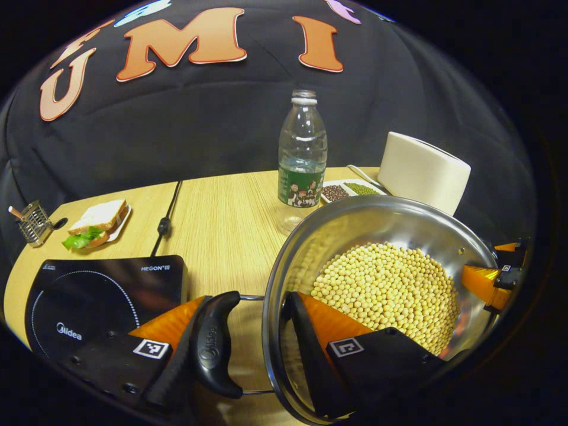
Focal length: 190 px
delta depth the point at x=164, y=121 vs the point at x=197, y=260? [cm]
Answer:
~10.6 cm
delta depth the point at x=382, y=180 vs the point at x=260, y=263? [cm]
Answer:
~18.3 cm
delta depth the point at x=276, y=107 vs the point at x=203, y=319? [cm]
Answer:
~26.1 cm
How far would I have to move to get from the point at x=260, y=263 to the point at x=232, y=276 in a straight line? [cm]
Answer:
~3.3 cm
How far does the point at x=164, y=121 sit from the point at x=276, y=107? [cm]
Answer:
~24.2 cm
